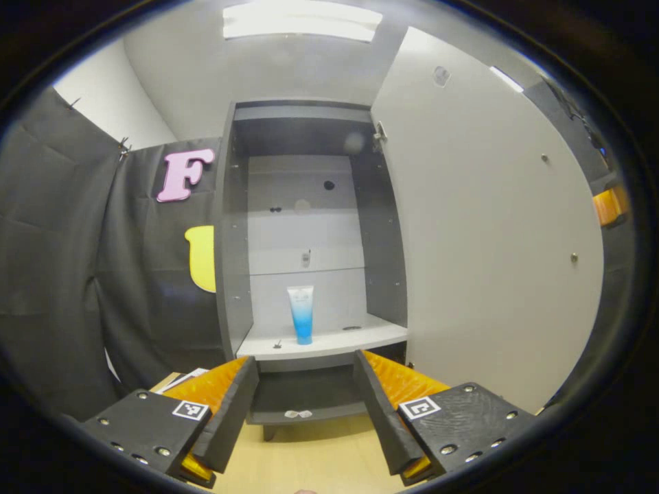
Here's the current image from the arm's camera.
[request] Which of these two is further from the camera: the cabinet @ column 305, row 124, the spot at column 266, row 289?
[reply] spot at column 266, row 289
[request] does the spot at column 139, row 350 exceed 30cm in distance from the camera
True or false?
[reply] true
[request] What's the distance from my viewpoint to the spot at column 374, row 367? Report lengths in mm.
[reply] 116
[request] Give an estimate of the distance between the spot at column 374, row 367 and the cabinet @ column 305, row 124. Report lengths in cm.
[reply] 63.0
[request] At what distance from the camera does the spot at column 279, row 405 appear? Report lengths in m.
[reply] 0.400
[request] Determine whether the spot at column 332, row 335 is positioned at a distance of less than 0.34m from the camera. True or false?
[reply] false
